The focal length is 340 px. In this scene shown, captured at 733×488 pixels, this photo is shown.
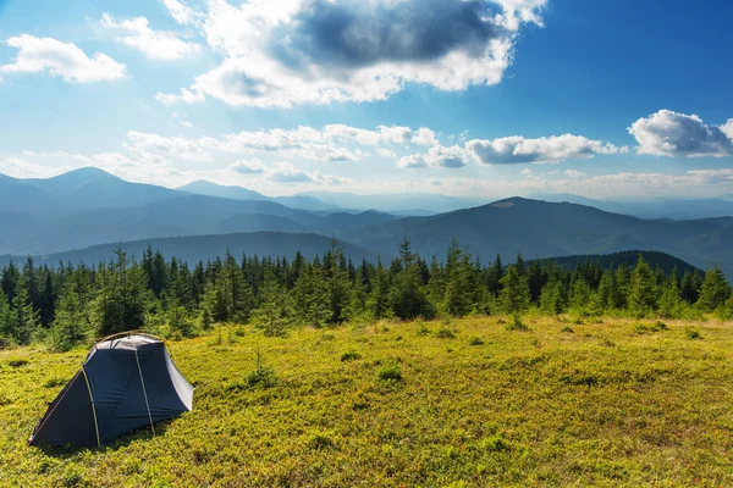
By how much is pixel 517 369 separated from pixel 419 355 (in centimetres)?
438

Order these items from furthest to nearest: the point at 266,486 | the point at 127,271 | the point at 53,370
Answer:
the point at 127,271 → the point at 53,370 → the point at 266,486

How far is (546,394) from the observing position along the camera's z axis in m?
12.3

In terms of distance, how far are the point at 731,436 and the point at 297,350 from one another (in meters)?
17.5

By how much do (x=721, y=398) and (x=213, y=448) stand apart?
16.6 m

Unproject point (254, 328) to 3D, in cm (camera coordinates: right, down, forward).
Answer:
(-1052, 799, 3216)

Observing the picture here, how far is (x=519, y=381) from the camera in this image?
13.3m

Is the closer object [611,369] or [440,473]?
[440,473]

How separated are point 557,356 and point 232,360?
51.4 ft

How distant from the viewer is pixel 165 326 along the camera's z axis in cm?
3641

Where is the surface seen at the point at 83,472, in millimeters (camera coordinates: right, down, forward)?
(-7422, 6011, 8969)

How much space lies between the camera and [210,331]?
1405 inches

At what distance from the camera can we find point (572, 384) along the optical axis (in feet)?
42.2

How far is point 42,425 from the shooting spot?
10586mm

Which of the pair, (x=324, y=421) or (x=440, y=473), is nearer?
(x=440, y=473)

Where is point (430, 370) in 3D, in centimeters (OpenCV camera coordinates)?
(275, 541, 1463)

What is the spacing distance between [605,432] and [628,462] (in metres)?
1.46

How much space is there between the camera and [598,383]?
42.2 feet

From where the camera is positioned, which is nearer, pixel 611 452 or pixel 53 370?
pixel 611 452

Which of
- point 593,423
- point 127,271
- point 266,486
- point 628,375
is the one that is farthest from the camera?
point 127,271

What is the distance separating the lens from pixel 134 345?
12.5 meters

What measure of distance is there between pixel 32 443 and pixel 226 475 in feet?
22.0

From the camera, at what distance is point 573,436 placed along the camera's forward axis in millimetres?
9930
